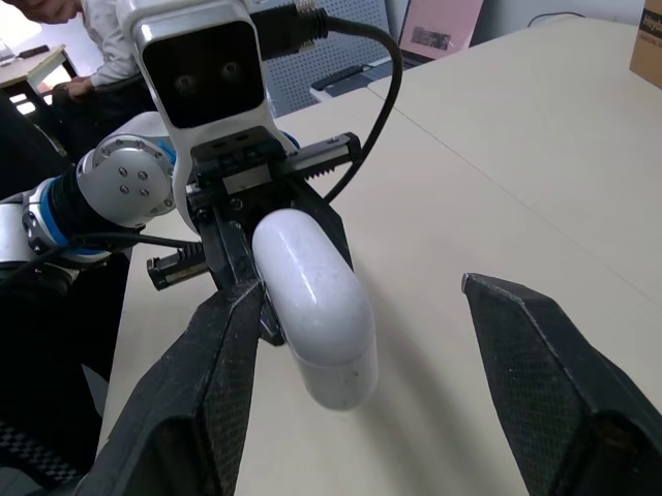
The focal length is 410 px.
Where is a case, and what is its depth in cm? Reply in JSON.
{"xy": [309, 309], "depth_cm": 8.9}
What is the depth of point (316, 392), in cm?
10.0
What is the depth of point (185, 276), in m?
0.183
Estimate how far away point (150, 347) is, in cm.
35.3
